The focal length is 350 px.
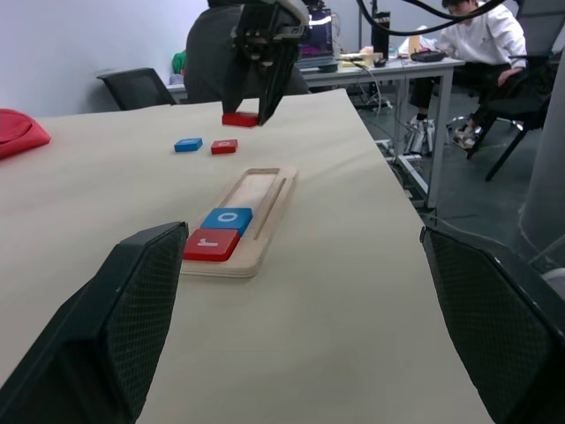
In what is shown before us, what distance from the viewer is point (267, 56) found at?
294mm

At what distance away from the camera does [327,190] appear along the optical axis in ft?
0.967

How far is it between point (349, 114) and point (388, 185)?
0.836ft

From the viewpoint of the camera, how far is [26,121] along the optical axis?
52.3cm

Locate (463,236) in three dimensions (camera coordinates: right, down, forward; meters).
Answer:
(0.044, 0.006, 0.083)

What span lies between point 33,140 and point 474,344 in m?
0.631

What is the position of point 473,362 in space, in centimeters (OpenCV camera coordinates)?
(4.2, 3.3, 7.5)

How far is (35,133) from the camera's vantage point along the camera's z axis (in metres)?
0.523

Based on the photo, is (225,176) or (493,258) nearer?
(493,258)

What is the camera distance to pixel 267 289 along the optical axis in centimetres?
18.9

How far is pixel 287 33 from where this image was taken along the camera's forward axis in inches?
10.89

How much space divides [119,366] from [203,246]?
152mm

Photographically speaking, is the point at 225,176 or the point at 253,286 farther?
the point at 225,176

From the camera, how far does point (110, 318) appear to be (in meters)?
0.058

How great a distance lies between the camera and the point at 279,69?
0.291 m

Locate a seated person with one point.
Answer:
(472, 40)

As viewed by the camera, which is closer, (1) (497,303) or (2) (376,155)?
(1) (497,303)

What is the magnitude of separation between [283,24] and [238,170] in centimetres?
14.1
